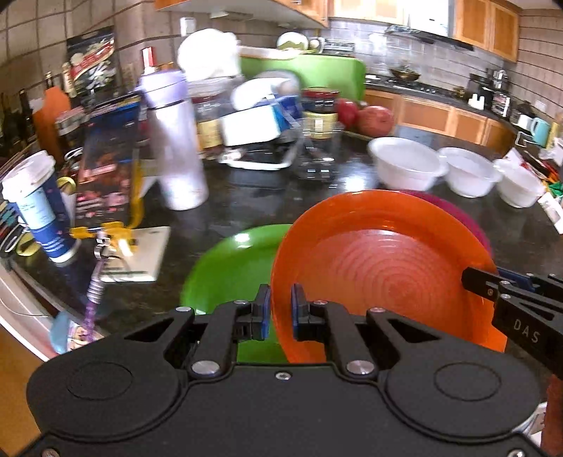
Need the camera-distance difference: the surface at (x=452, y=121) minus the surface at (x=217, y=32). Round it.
65 inches.
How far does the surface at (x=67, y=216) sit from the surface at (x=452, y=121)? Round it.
109 inches.
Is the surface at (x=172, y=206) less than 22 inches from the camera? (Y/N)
Y.
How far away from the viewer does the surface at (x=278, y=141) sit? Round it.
16 inches.
